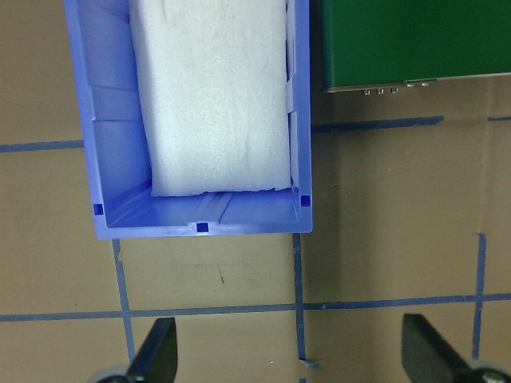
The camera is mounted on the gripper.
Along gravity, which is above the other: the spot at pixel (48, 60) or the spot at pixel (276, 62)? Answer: the spot at pixel (276, 62)
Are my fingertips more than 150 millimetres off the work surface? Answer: yes
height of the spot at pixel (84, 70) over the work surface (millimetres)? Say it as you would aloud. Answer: one hundred thirty-three millimetres
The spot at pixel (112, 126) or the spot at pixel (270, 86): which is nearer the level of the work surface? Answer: the spot at pixel (270, 86)
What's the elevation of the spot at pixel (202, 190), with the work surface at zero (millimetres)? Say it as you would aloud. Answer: thirty-six millimetres
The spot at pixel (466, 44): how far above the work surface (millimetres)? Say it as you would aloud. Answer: seventy-four millimetres
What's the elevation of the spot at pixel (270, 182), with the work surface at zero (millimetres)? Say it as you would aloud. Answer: thirty-six millimetres
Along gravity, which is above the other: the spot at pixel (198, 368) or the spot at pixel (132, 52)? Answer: the spot at pixel (132, 52)
